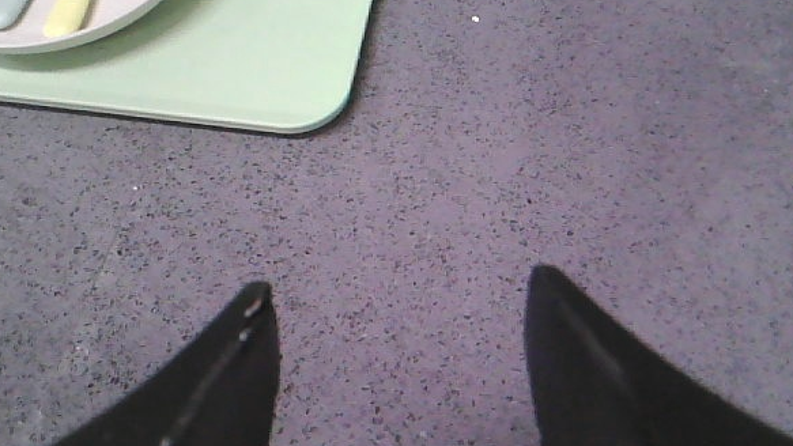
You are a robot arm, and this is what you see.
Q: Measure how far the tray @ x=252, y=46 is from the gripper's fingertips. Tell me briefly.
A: 13 in.
